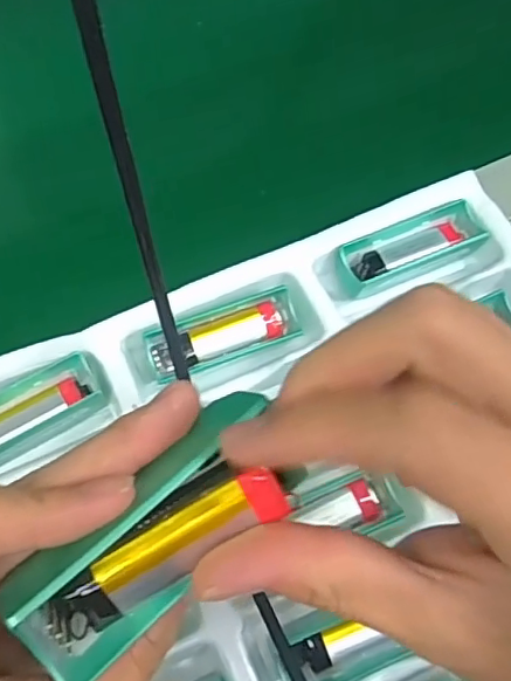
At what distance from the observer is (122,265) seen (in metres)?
0.701

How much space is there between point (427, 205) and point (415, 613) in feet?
0.854

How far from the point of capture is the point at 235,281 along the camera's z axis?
13.84 inches

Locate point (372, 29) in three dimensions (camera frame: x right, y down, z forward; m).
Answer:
(0.138, -0.371, 0.799)

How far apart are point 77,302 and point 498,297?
18.26 inches

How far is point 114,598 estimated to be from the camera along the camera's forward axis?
152 mm

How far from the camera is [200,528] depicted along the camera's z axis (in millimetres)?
153

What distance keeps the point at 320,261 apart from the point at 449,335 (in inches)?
8.64

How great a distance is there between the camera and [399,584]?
5.98 inches

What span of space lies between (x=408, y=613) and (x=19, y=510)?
90 mm

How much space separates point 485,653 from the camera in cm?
15.2

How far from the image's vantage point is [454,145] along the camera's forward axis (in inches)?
28.52

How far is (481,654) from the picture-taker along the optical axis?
0.152 m

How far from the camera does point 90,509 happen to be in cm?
14.9

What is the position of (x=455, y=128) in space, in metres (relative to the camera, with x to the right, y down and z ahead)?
(0.213, -0.228, 0.725)

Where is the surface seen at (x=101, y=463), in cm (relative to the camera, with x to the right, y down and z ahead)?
(-3.9, 3.1, 16.3)

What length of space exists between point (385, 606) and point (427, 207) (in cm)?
26.0
